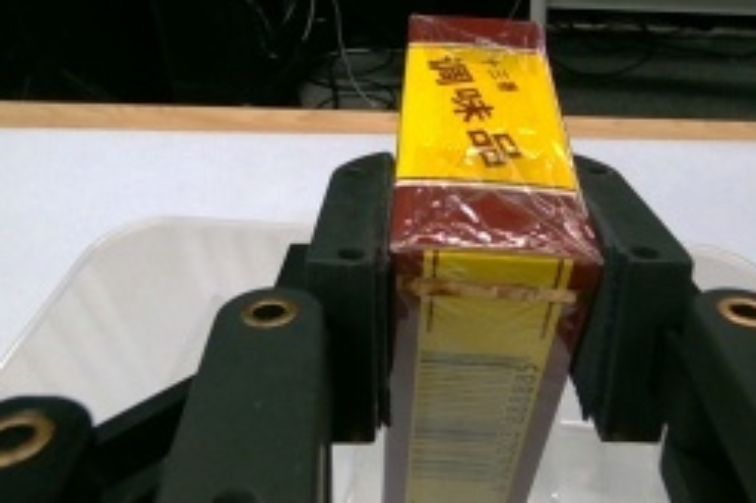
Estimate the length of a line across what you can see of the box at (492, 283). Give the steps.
True size: about 2.3 cm
Endpoints: (399, 281), (594, 287)
Size in pixels = sqrt((594 - 399)^2 + (287 - 281)^2) = 195 px
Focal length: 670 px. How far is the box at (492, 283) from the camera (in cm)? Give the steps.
Depth = focal length * true size / size in pixels = 670 * 2.3 / 195 = 7.9 cm
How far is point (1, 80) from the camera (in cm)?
126.2
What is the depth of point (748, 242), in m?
0.343
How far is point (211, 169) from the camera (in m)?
0.442
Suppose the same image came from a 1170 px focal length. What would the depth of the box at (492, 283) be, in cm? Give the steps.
Depth = focal length * true size / size in pixels = 1170 * 2.3 / 195 = 13.8 cm
